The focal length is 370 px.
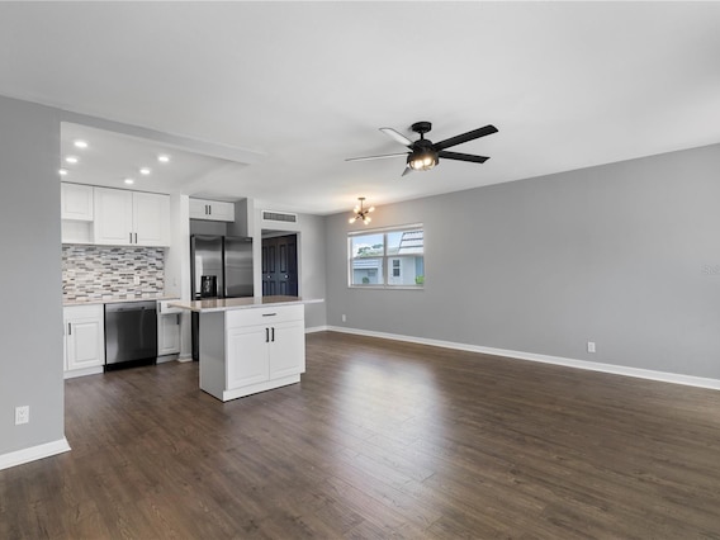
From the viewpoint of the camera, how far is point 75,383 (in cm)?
420

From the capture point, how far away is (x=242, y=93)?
255 cm

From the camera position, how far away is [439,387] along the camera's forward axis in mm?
4051

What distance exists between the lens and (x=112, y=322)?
4699 mm

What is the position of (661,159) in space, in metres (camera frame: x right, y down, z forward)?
(3.31, -1.23, 4.29)

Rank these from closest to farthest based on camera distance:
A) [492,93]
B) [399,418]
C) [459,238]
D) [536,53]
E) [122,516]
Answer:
[122,516] < [536,53] < [492,93] < [399,418] < [459,238]

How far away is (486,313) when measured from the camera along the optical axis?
5693mm

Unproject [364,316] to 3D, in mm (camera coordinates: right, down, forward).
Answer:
(74, 906, 7329)

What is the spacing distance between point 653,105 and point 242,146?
3.49 metres

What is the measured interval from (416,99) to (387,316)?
471cm

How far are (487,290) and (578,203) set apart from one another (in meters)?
1.66

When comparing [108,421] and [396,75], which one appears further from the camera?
[108,421]

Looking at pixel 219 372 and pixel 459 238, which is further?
pixel 459 238

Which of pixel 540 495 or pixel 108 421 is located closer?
pixel 540 495

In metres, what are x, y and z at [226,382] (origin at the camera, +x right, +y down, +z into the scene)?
(-1.31, 1.10, 3.58)

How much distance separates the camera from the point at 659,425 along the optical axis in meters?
3.09

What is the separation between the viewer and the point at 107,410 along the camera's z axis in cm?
336

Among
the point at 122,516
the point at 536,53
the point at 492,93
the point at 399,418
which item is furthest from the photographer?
the point at 399,418

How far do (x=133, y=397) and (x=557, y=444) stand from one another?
386 cm

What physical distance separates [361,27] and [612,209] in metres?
4.06

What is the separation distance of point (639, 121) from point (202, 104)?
142 inches

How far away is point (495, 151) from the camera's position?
402cm

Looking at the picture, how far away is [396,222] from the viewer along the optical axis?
6.82 metres
